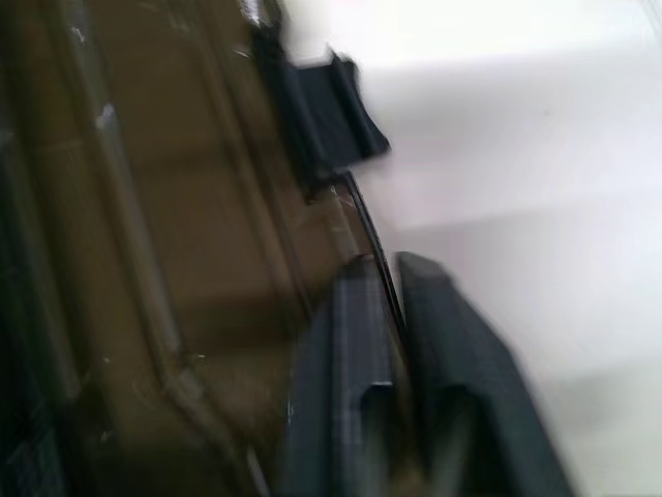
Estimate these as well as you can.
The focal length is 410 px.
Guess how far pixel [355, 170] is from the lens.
12.0 cm
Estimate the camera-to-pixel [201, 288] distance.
9.5 cm
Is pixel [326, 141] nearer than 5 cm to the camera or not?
no
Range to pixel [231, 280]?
9.7 cm
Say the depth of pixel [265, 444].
8.8 cm
